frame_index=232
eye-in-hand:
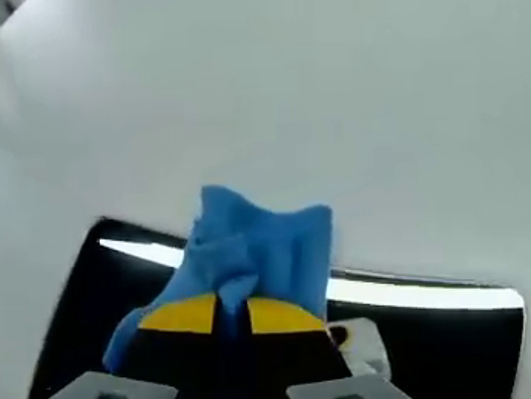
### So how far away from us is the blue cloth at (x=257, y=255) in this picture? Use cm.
~12.0 cm

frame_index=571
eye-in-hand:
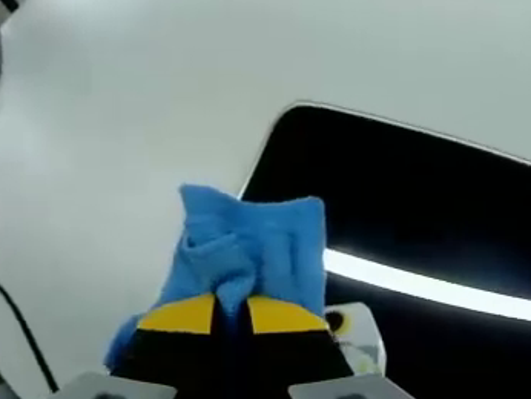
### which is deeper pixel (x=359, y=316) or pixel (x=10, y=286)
pixel (x=10, y=286)

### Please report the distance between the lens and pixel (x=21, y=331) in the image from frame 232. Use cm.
~15.6 cm

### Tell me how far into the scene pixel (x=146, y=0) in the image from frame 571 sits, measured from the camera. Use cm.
~26.5 cm

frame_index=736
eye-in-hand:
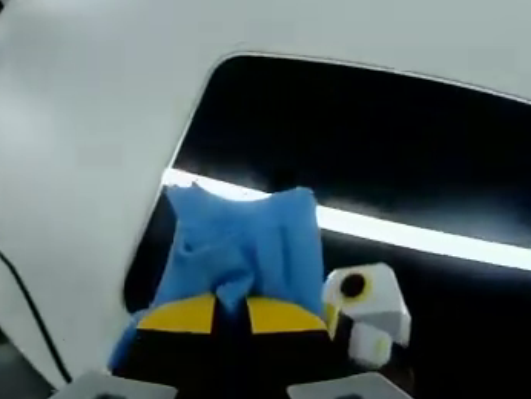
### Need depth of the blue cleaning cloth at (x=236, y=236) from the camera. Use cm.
~12.0 cm

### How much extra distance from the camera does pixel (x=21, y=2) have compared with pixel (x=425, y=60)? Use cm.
~21.5 cm

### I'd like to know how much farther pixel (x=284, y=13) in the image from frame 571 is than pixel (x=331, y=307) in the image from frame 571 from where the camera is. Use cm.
~8.4 cm

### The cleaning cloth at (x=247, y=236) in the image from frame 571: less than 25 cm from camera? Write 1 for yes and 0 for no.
1

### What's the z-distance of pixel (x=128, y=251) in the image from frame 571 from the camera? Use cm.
~16.5 cm

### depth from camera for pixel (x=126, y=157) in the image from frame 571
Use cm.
~19.0 cm

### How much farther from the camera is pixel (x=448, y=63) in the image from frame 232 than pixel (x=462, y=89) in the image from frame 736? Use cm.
3.8 cm

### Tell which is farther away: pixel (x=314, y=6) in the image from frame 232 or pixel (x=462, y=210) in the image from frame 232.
pixel (x=314, y=6) in the image from frame 232

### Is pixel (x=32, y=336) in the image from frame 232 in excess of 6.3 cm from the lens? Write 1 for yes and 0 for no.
1

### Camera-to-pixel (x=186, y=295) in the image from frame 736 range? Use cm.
~11.4 cm

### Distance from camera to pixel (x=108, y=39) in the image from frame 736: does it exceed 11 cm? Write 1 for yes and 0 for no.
1

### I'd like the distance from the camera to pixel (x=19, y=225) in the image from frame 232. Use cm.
~19.3 cm

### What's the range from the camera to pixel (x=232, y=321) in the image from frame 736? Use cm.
~10.5 cm

